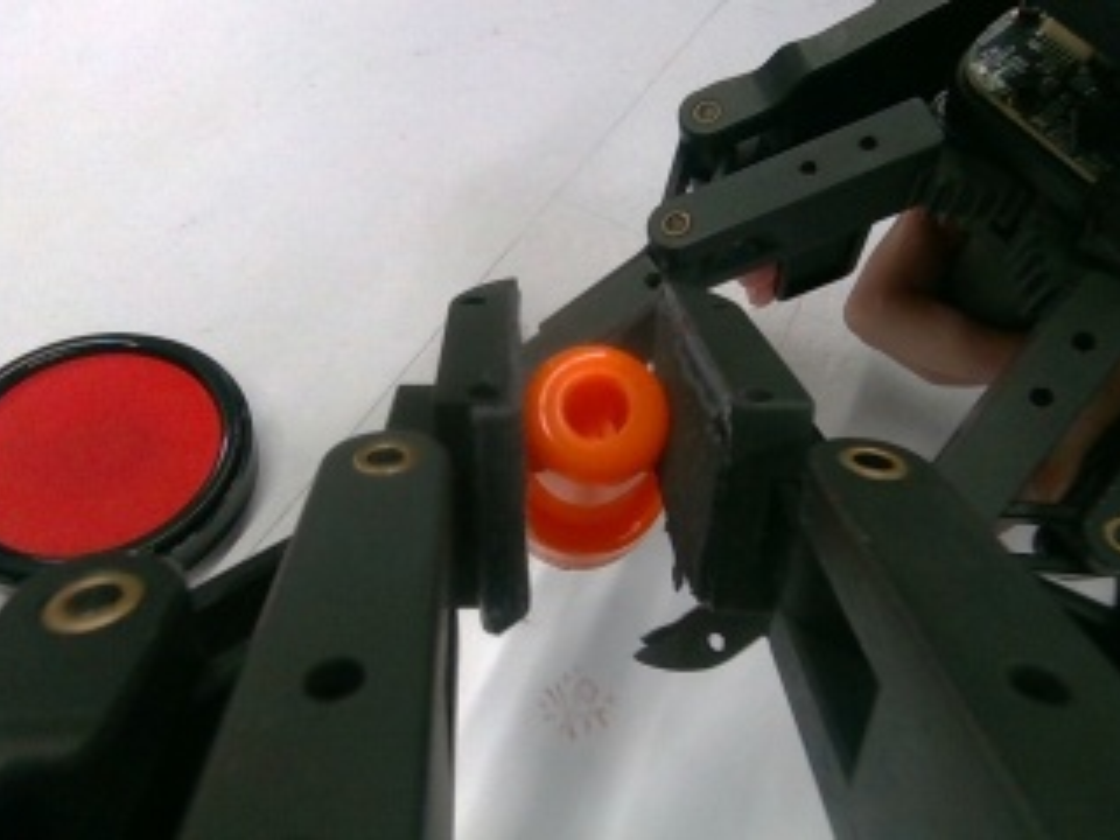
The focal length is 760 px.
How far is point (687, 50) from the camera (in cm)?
33.8
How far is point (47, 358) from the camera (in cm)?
18.4
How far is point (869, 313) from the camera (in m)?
0.172
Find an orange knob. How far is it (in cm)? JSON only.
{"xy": [593, 393], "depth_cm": 10.5}
